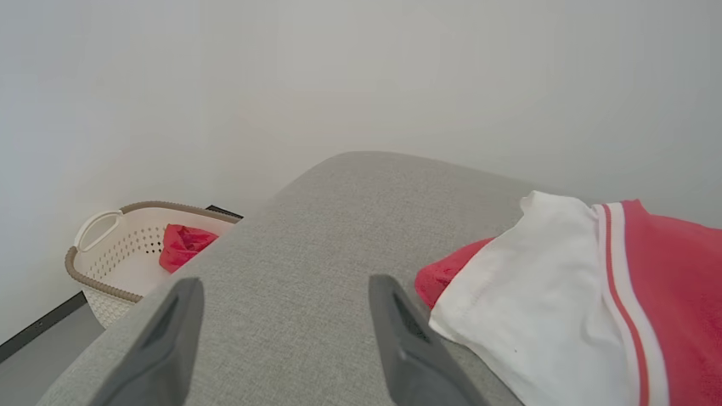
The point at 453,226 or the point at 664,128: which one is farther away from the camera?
point at 664,128
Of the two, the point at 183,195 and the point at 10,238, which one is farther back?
point at 183,195
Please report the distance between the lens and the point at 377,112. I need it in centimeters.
74.1
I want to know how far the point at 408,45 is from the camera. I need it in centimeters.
67.9
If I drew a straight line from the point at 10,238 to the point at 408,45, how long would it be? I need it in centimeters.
66.4
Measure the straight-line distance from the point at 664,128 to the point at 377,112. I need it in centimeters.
39.4
